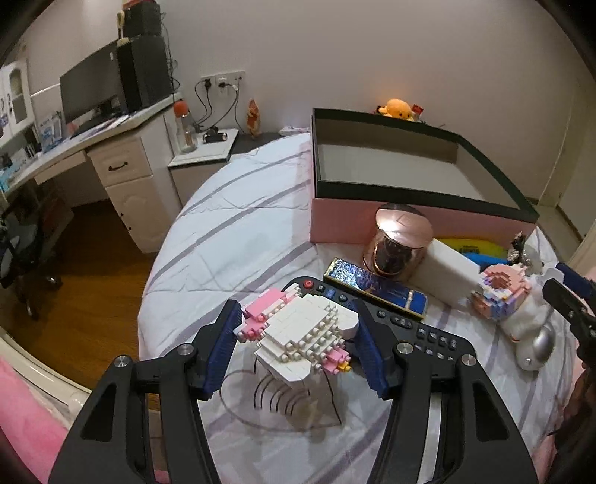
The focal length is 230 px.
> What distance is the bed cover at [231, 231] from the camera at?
20.2 cm.
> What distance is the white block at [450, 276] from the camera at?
13.7 cm.
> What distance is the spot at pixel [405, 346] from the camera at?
7.2 cm.
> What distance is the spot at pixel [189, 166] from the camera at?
91.9 cm.
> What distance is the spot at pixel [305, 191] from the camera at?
24.5 cm.
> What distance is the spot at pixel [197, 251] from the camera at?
18.5 cm.
